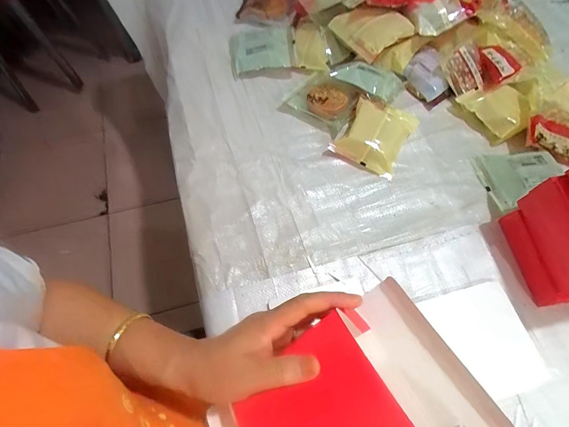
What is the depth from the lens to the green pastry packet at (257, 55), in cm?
63.2
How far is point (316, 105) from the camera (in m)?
0.546
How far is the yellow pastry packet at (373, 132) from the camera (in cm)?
53.7
